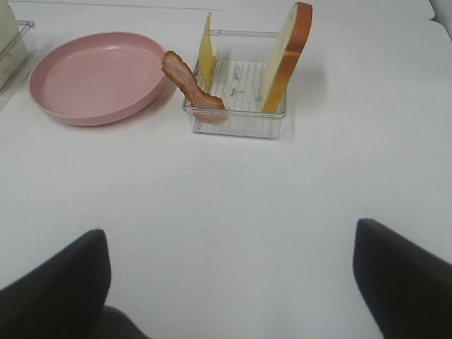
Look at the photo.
Homework: in the wrist camera image, how far above or below the gripper axis is the slice at (x=294, y=33)? (in mm) No need to be exact.
Answer:
up: 59 mm
Measure the gap from the fingertips to the bacon strip. (in mm) No need to be exact.
Answer:
353 mm
For the next grasp on the slice at (x=294, y=33), shift left or shift right?
Answer:
right
Compute the distance along the gripper's forward axis from the finger tips to the slice at (x=294, y=33). (in mm) No need to be exact.
Answer:
324 mm
